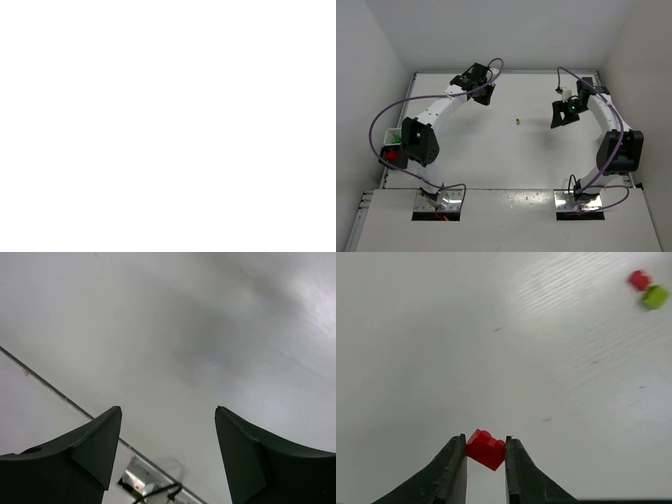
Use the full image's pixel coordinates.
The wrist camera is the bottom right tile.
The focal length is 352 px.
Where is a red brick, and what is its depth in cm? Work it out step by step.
Location: (485, 447)
Opposite edges: (479, 462), (493, 437)
Apparent size = sqrt((493 - 479)^2 + (462 - 437)^2) = 29 px
Actual size ≈ 1.2 cm
Depth = focal length * actual size / apparent size = 352 * 1.2 / 29 = 14.6 cm
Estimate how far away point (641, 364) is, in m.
0.312
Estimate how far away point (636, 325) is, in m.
0.304
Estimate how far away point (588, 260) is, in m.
0.290
